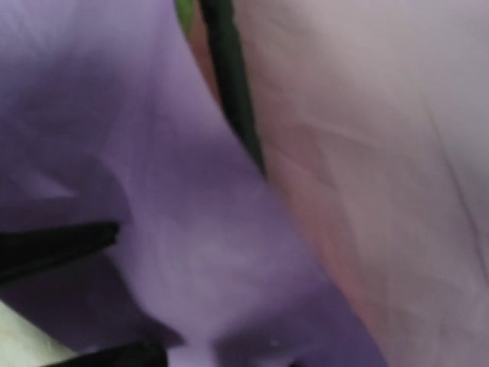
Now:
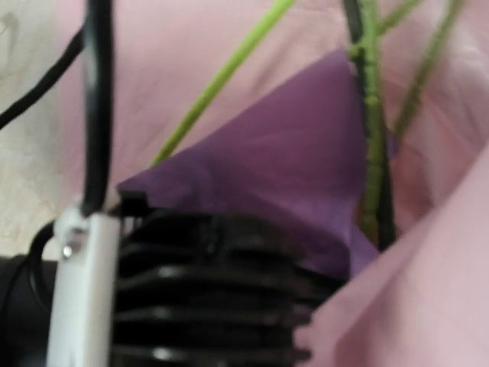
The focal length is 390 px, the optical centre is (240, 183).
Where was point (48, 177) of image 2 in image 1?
out of view
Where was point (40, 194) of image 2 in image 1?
out of view
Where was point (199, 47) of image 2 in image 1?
out of view
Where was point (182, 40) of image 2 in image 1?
out of view
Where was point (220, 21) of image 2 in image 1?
out of view
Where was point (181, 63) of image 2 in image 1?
out of view
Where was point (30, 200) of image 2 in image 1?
out of view
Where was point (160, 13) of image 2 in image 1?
out of view
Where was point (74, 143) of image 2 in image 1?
out of view
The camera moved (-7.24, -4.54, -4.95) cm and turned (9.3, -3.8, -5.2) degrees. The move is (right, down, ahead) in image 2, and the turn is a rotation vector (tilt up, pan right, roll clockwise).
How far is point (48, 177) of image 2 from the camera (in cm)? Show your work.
In image 1: out of view, so can't triangulate
Depth ~ 29.3 cm
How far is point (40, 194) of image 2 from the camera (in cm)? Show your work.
In image 1: out of view, so can't triangulate
Depth ~ 29.7 cm
